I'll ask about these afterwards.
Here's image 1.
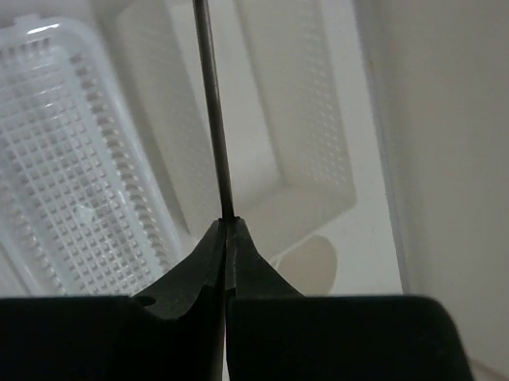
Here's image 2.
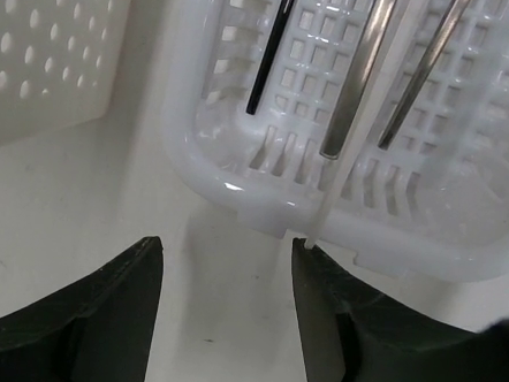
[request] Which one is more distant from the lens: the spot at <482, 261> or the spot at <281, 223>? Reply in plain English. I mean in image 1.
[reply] The spot at <482, 261> is deeper.
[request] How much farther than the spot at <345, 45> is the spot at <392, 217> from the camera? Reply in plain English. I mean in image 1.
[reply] 10.9 cm more distance.
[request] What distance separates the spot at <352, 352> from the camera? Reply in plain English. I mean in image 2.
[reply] It's roughly 6.9 cm from the lens.
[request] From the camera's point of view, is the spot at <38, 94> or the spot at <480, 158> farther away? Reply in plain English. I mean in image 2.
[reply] The spot at <480, 158>, it's more distant.
